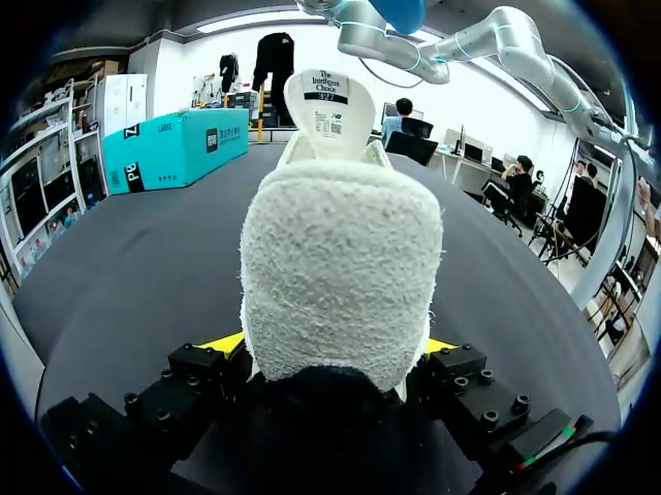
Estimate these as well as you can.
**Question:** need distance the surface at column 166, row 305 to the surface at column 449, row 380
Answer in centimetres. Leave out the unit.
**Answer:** 18.8

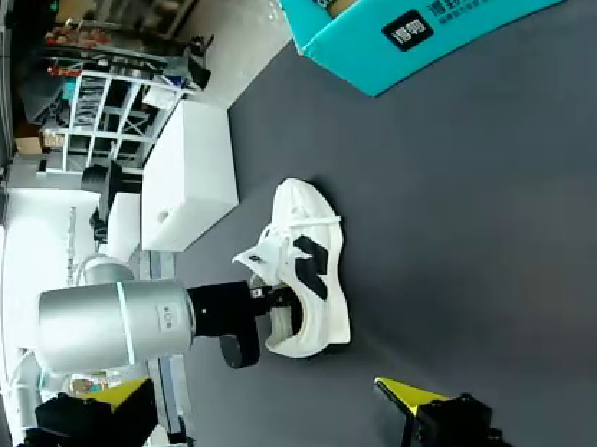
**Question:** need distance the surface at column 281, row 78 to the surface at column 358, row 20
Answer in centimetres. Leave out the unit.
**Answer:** 36.5

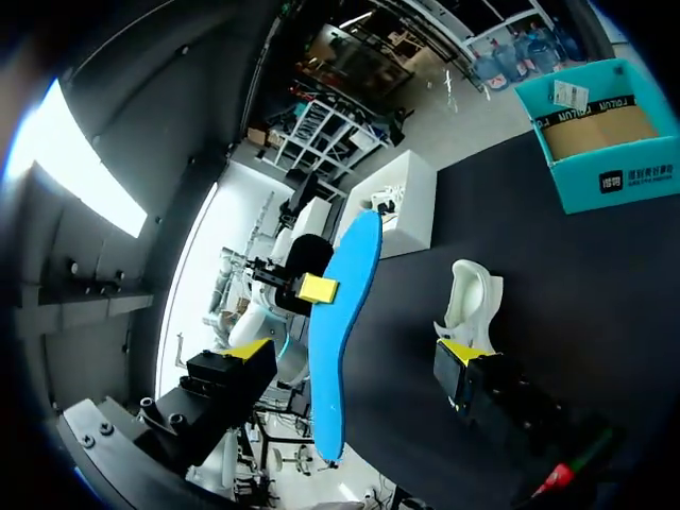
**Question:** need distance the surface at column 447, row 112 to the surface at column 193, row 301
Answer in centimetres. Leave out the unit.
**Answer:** 536.8

